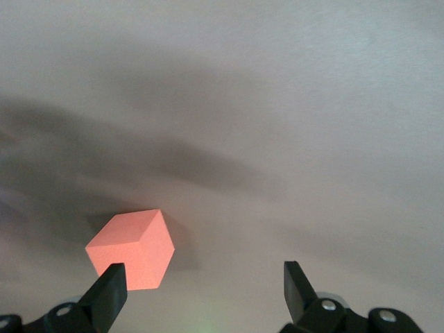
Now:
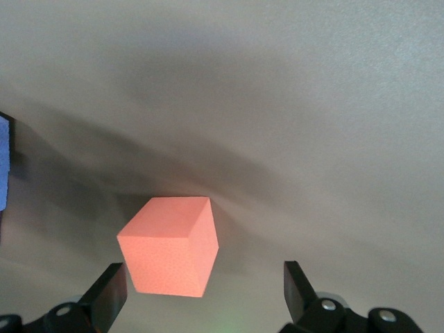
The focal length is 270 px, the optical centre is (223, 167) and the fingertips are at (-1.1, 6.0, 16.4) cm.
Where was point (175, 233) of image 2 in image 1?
[131, 239]
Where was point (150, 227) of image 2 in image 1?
[112, 237]
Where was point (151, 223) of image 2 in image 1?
[113, 234]
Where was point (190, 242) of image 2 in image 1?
[143, 246]
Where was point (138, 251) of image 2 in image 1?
[103, 257]
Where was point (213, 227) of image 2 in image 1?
[166, 232]
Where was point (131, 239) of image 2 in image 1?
[97, 248]
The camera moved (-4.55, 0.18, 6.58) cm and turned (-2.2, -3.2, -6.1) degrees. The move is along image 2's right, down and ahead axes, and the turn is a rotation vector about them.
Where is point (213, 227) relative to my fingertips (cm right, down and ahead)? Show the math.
In image 1: (166, 232)
Lens distortion: small
Corrected for the turn = (166, 232) rotated by (2.2, 3.2, 6.1) degrees = (176, 215)
Parallax in x = 176 − 213 = -37 px
Pixels from centre = 176 − 223 = -47 px
Depth = (focal length × move right − pixels from centre × move ahead) / parallax = (270 × (-4.55) − (-47) × 6.58) / (-37) = (-1228.5 − (-309.26)) / (-37) = -919.24 / (-37) = 24.8 cm
Right of the camera = (x − centre x) × depth / focal length = (213 − 223) × 24.8 / 270 = -0.9 cm
Down from the camera = (y − centre y) × depth / focal length = (227 − 167) × 24.8 / 270 = 5.5 cm
Offset = (right, down, depth) − fingertips = (-0.9, 5.5, 24.8) − (-1.1, 6.0, 16.4) = (0.2, -0.5, 8.4) cm
Would the fingertips close on that exact spot? no
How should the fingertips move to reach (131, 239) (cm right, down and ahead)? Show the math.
In image 1: (97, 248)
Lens distortion: small, but the point shifts too little to triangulate reliably
Depth by eye ≈ 20.1 cm
Right of the camera = (x − centre x) × depth / focal length = (131 − 223) × 20.1 / 270 = -6.8 cm
Down from the camera = (y − centre y) × depth / focal length = (239 − 167) × 20.1 / 270 = 5.4 cm
Offset = (right, down, depth) − fingertips = (-6.8, 5.4, 20.1) − (-1.1, 6.0, 16.4) = (-5.7, -0.6, 3.7) cm
Would the fingertips close on that exact spot? no
